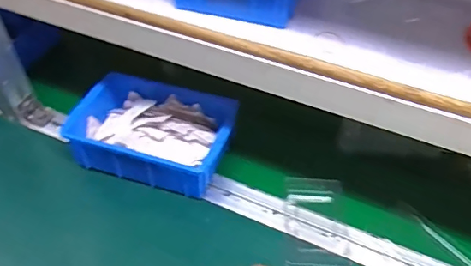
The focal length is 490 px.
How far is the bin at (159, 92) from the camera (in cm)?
66.6
